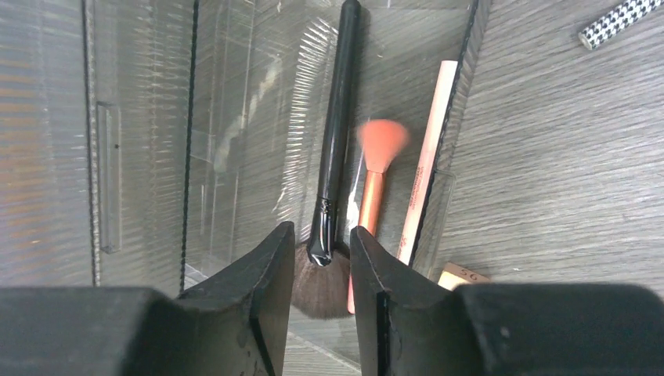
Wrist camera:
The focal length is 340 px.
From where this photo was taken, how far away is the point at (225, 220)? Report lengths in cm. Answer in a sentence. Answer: It's 26.4 centimetres away.
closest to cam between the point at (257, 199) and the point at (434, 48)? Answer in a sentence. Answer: The point at (434, 48) is closer.
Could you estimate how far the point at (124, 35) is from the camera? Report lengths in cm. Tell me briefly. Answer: Maybe 14.3 centimetres.
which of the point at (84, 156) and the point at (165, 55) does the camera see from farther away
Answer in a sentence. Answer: The point at (165, 55) is the farther one.
